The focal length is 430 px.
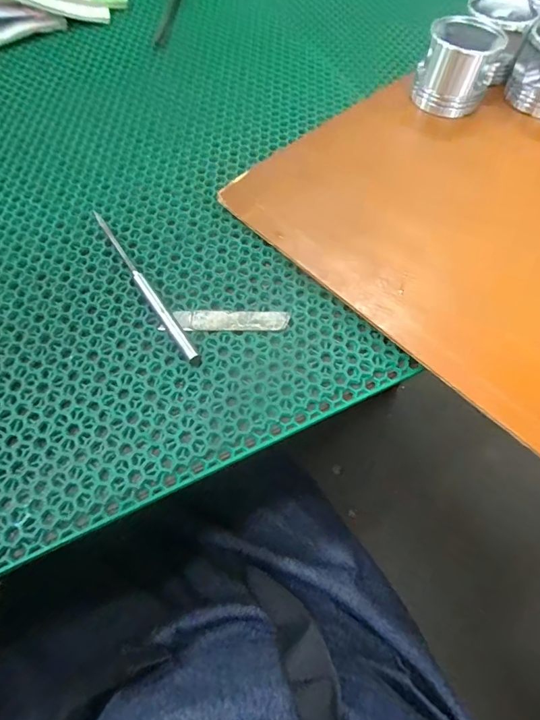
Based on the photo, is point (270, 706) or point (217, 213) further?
point (217, 213)

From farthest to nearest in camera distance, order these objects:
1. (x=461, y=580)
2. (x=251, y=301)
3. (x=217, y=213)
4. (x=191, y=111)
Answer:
(x=461, y=580)
(x=191, y=111)
(x=217, y=213)
(x=251, y=301)

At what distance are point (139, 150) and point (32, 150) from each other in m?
0.11

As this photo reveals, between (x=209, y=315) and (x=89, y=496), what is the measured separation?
161mm

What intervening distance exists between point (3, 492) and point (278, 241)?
0.28 metres

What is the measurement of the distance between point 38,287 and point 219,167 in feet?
0.69

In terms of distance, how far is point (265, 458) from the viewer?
92.6cm

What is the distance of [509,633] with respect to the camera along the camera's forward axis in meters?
0.88

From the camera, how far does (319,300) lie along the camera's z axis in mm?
365

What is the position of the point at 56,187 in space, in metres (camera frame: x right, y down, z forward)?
(-0.209, -0.169, 0.410)

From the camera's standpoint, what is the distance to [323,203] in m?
0.40

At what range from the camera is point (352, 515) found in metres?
0.94

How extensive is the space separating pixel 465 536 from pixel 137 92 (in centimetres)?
99.7

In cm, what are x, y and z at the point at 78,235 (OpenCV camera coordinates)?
(-17.3, -11.3, 38.2)

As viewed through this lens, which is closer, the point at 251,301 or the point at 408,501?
the point at 251,301

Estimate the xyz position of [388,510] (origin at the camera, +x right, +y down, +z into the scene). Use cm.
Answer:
(26.2, 33.2, 96.6)

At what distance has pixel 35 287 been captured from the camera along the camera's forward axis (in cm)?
35.5

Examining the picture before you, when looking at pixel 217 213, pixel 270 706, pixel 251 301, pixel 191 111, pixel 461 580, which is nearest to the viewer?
pixel 270 706

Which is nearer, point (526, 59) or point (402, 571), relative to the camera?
point (526, 59)

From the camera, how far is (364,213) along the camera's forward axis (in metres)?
0.40

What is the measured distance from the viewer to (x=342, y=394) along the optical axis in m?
0.33

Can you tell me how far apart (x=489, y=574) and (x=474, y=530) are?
0.09 metres

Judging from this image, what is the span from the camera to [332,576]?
390 millimetres
